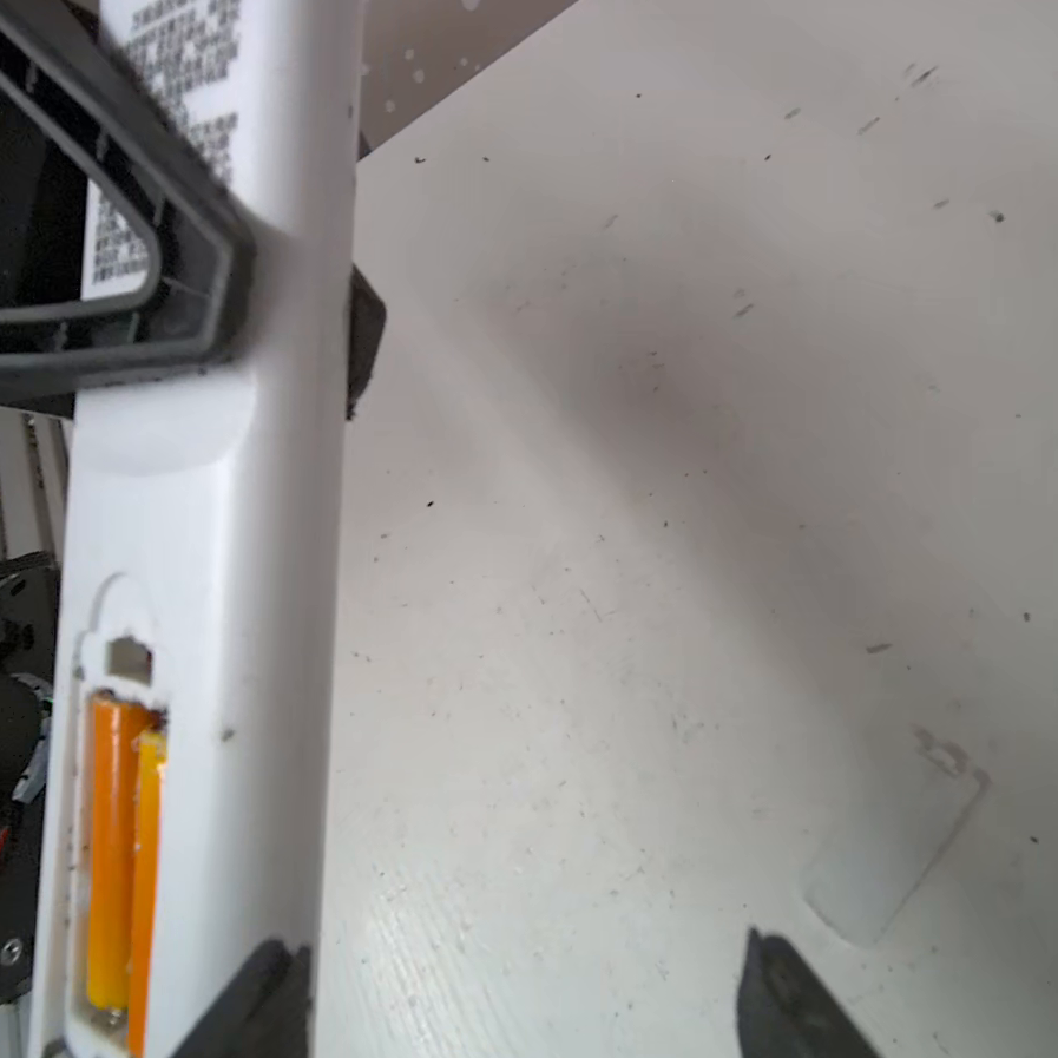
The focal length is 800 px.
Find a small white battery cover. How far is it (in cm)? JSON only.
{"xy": [893, 842], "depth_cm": 24.7}
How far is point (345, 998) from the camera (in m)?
0.281
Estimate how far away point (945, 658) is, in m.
0.267
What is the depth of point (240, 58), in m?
0.105
